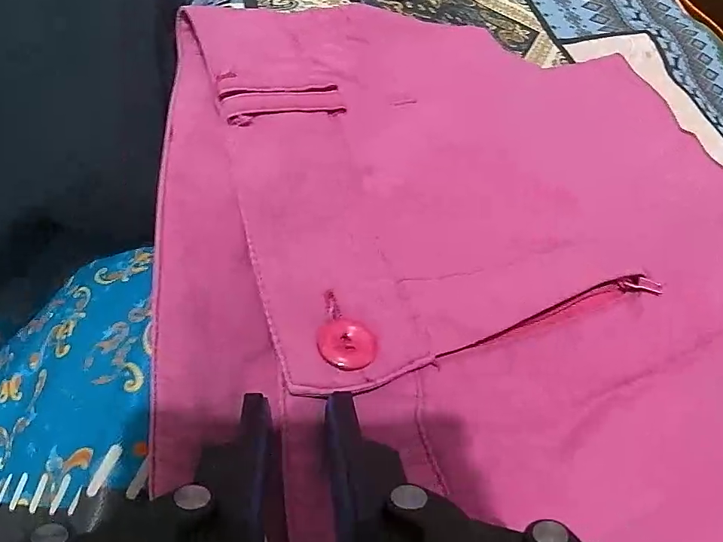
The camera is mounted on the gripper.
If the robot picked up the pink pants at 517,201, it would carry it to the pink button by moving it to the left in the frame.
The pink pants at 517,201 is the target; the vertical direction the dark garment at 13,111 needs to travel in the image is down.
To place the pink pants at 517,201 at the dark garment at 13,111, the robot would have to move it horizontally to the left in the image.
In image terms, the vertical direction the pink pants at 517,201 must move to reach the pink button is down.
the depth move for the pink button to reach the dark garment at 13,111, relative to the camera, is farther
